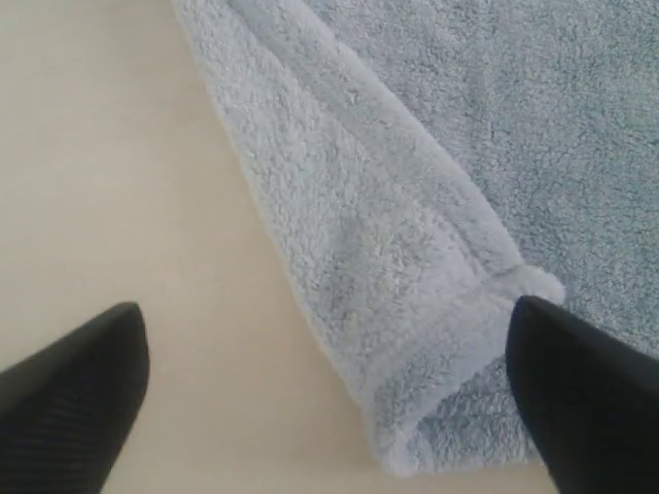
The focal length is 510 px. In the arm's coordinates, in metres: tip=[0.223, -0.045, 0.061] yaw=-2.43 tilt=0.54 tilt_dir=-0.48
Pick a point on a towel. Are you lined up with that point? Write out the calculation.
Towel: at (408, 272)
Where the gripper would land: (374, 335)
Error right in the picture: about 0.013 m
Error up in the picture: about 0.023 m
Picture right, in the arm's axes = (cos(yaw), sin(yaw)) = (cos(-2.43), sin(-2.43)) = (-0.757, -0.653)
Picture up, in the arm's axes = (-sin(yaw), cos(yaw)) = (0.653, -0.757)
Move = error right * picture right + error up * picture up = 0.013 * (-0.757, -0.653) + 0.023 * (0.653, -0.757) = (0.005, -0.026) m
New position = tip + move = (0.223, -0.045) + (0.005, -0.026) = (0.228, -0.071) m
Length of the move = sqrt(0.005^2 + (-0.026)^2) = 0.026 m
Lined up (within 0.02 m)? 0.026 >= 0.02, so no
